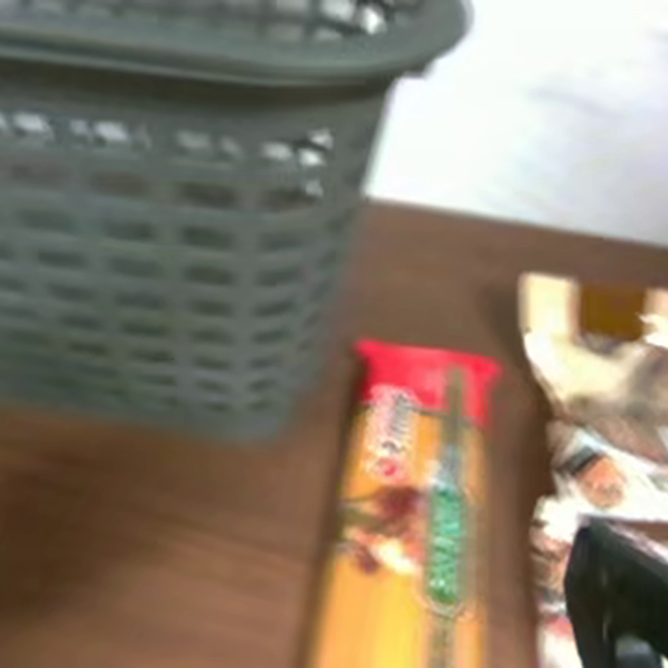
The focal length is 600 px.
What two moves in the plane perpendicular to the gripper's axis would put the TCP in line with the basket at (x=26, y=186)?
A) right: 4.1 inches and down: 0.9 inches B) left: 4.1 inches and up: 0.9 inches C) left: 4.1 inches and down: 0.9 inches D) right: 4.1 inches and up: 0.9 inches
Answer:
B)
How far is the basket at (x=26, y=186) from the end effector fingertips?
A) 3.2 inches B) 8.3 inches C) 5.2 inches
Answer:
B)
